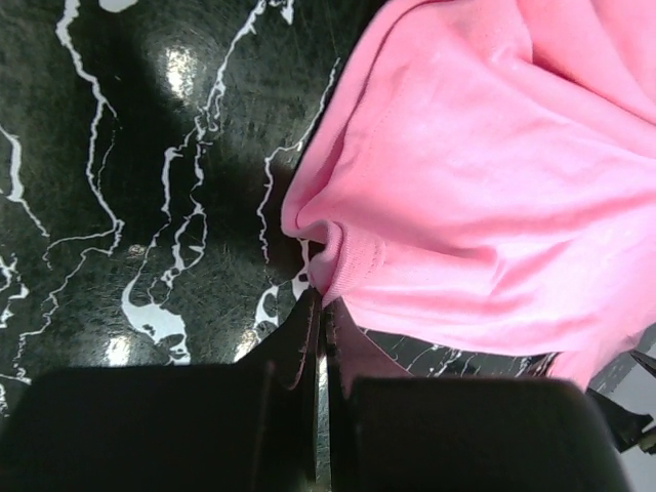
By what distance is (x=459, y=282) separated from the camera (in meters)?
0.220

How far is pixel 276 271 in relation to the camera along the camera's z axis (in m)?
0.171

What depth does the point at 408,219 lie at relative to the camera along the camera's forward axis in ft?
0.613

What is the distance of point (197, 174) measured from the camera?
0.132 m

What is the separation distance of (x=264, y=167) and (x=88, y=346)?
9.2 centimetres

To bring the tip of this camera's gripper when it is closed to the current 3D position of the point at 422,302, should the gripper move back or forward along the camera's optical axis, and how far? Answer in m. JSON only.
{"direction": "forward", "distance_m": 0.066}

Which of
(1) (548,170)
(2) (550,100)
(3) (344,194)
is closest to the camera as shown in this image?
(3) (344,194)

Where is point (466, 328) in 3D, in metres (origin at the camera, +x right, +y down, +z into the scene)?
(0.090, 0.051, 0.260)

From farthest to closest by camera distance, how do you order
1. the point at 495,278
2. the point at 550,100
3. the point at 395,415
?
the point at 495,278 → the point at 550,100 → the point at 395,415

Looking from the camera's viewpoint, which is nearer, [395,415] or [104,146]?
[395,415]

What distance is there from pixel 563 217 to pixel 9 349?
28.6 centimetres

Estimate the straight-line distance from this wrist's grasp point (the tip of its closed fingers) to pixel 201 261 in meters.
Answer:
0.049

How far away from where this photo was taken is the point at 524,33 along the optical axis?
0.158 meters

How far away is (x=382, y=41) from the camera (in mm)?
137

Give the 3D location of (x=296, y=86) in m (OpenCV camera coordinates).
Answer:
(-0.011, -0.055, 0.134)

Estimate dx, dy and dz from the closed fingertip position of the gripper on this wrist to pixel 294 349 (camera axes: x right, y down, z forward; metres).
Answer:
(-0.006, 0.002, -0.061)

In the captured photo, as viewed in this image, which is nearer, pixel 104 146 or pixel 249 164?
pixel 104 146

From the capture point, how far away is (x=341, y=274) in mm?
141

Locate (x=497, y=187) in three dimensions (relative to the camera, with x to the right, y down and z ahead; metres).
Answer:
(0.087, -0.032, 0.205)

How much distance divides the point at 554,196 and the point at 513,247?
39 millimetres

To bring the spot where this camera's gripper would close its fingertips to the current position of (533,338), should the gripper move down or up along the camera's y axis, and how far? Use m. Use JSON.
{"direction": "down", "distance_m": 0.055}

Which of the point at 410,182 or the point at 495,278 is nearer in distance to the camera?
the point at 410,182

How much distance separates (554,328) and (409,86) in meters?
0.291

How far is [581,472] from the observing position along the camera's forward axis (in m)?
0.029

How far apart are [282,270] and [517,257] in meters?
0.155

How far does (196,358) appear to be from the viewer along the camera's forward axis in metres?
0.174
